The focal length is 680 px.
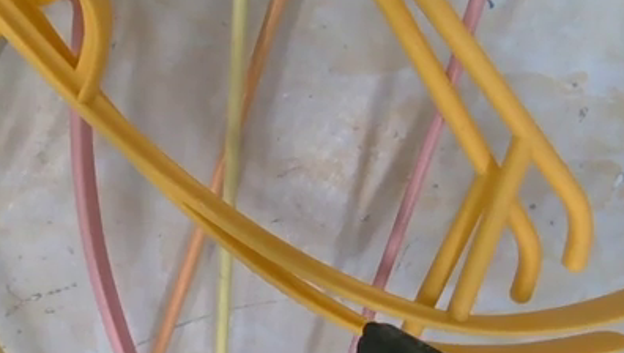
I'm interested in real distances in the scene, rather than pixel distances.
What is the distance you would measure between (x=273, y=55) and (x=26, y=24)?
0.094 meters

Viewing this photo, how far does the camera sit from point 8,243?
24.4 centimetres

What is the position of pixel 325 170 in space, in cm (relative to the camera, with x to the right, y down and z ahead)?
(0.4, -0.2, 25.8)

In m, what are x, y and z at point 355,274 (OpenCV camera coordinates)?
(0.016, 0.038, 0.269)

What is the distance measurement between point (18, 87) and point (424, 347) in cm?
17.5

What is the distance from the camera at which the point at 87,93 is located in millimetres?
177

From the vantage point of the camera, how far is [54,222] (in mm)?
245

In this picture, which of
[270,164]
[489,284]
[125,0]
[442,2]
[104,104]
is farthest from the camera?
[489,284]

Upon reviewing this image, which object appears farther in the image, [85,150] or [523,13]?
[523,13]

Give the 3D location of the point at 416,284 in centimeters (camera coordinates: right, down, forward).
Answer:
(3.9, 4.2, 27.4)

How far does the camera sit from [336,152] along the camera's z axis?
0.257 metres

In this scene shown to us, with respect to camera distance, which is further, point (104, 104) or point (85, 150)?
point (85, 150)

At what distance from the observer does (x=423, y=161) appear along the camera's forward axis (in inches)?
10.35

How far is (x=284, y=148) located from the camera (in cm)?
25.3

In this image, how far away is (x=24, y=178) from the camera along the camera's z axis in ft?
0.785

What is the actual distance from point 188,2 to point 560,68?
132 millimetres

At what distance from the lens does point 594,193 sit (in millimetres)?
277

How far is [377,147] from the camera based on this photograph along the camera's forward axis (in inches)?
10.19

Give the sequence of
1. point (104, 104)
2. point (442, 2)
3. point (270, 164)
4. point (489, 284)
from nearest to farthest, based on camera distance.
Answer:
point (104, 104), point (442, 2), point (270, 164), point (489, 284)

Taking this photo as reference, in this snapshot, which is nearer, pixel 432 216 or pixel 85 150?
pixel 85 150

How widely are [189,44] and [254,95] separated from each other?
2.9 centimetres

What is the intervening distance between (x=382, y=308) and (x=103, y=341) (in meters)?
0.115

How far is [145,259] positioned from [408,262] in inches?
3.98
